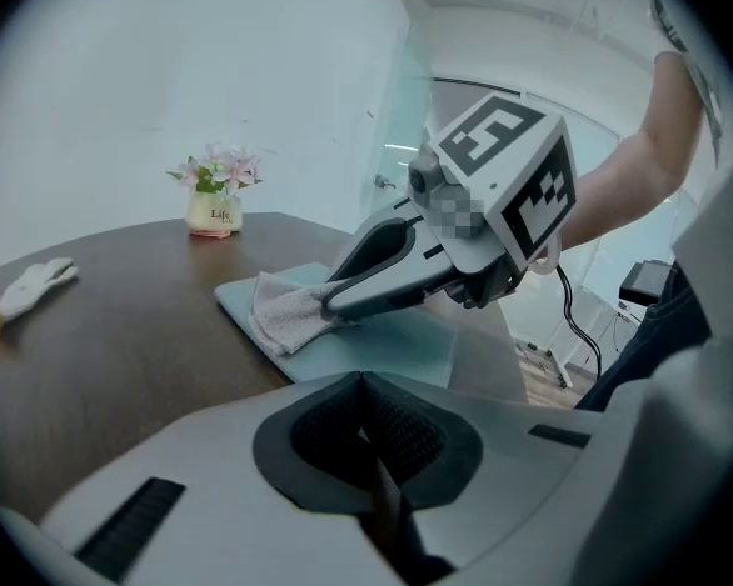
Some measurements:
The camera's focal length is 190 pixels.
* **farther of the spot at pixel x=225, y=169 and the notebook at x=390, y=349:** The spot at pixel x=225, y=169
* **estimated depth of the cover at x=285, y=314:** 14 cm
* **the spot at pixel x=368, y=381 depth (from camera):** 10 cm
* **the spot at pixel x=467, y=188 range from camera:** 8 cm
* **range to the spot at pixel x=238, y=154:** 27 cm
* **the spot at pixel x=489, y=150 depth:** 7 cm
